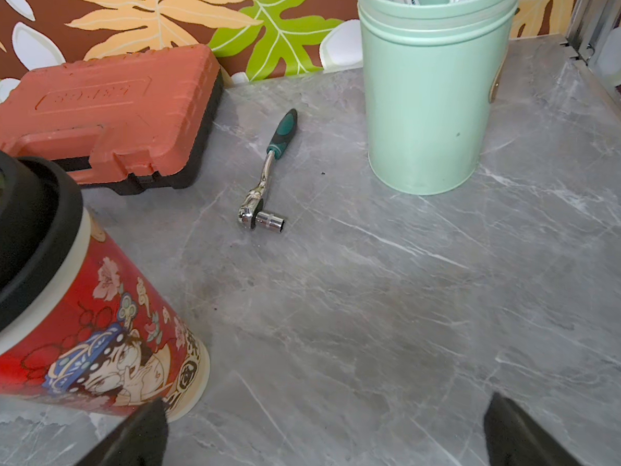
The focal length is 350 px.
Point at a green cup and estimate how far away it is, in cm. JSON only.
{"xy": [435, 45], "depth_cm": 21.9}
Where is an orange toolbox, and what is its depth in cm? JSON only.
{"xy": [116, 116], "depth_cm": 37.5}
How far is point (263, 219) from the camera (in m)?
0.320
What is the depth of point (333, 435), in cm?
22.7
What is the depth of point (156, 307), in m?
0.199
